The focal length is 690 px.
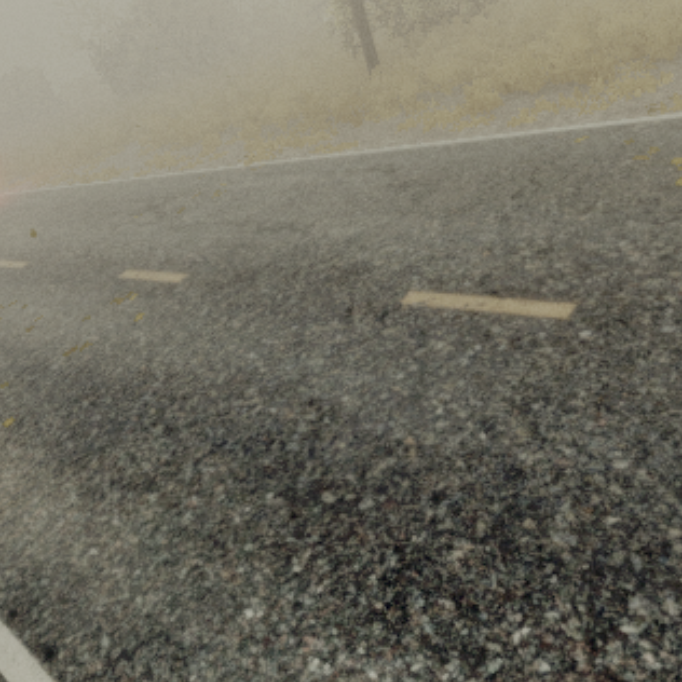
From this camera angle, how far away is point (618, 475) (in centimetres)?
362

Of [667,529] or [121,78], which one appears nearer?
[667,529]

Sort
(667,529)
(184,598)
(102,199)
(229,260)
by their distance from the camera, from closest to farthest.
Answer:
(667,529), (184,598), (229,260), (102,199)

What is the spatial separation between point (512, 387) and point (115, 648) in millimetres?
2766

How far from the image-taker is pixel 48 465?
607 cm

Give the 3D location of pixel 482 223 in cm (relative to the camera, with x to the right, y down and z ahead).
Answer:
(134, -115, 647)

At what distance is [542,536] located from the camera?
3.54 metres

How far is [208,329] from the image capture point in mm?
6891

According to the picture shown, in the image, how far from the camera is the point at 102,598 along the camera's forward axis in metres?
4.53

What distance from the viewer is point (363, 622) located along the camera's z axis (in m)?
3.60

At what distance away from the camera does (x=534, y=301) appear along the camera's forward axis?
16.7 feet

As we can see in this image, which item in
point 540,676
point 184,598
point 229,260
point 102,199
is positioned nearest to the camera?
point 540,676

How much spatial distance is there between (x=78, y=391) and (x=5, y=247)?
8.25 m

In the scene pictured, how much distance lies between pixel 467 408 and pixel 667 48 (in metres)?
6.99

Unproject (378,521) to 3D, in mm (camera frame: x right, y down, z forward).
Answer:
(212, 977, 4055)

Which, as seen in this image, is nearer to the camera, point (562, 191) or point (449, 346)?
point (449, 346)

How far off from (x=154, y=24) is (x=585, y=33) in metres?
22.3

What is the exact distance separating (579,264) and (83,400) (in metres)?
4.69

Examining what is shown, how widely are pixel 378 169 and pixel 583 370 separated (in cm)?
549

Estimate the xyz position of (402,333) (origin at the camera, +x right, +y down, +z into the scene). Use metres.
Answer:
(0.48, -0.09, 5.44)

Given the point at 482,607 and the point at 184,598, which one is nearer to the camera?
the point at 482,607

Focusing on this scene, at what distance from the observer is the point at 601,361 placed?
4.31m

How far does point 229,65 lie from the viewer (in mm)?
25692
